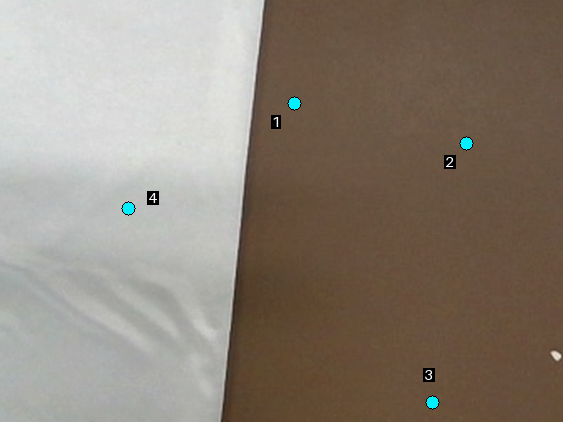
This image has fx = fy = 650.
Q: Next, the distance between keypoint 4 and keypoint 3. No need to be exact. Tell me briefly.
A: The distance separating keypoint 4 and keypoint 3 is roughly 334 millimeters.
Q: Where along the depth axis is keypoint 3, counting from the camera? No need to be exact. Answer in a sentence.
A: From the viewpoint of this photo, keypoint 3 is 597 millimeters away.
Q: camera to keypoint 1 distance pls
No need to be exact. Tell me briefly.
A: The range from the camera to keypoint 1 is 570 millimeters.
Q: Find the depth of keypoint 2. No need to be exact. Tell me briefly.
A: The z-distance from the camera to keypoint 2 is 564 millimeters.
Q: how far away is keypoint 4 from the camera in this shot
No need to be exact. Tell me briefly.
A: The camera's distance to keypoint 4 comes out to 592 millimeters.
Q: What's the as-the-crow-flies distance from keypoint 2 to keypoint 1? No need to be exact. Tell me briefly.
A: The straight-line distance between keypoint 2 and keypoint 1 is 155 millimeters.
